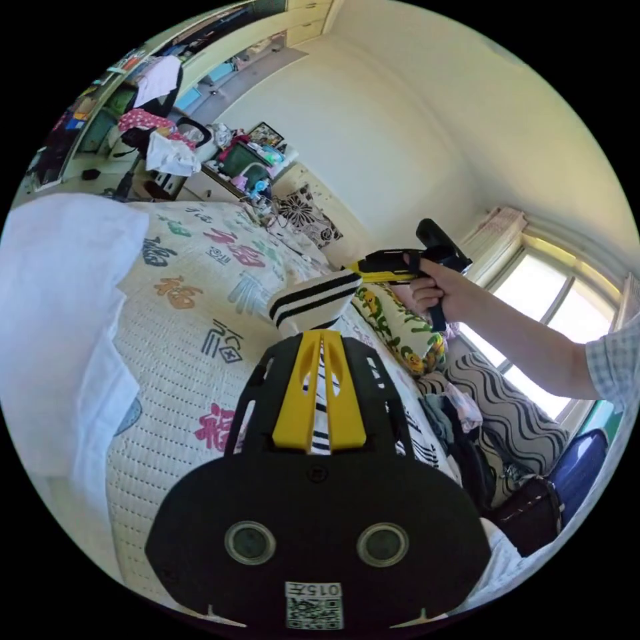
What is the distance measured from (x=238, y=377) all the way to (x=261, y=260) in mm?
552

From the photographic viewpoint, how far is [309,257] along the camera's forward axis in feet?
5.05

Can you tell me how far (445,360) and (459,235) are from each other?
207.1cm

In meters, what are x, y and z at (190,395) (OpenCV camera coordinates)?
(-0.158, 0.081, 0.180)

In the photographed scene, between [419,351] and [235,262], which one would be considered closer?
[235,262]

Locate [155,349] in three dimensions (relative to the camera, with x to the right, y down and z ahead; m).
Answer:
(-0.211, 0.028, 0.178)

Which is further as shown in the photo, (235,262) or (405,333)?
(405,333)

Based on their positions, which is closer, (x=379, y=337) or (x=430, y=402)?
(x=430, y=402)

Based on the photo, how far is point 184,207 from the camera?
51.9cm

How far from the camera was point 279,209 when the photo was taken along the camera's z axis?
5.386 ft

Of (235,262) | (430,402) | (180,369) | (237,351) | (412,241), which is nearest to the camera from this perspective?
(180,369)

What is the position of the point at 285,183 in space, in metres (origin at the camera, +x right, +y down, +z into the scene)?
(-0.445, -1.686, 1.781)

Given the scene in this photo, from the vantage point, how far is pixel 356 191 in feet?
6.51

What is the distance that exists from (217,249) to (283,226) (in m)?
1.21

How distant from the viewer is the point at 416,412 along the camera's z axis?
830mm

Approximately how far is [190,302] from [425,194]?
9.707 feet

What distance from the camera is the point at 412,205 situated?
2069 mm

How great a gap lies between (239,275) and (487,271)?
267.0 cm

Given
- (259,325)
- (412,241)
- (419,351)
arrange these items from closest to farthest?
(259,325)
(419,351)
(412,241)

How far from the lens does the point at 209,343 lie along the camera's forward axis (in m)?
0.26

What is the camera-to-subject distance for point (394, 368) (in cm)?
115.7

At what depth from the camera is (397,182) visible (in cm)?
189.9

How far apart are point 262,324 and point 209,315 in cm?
13.0
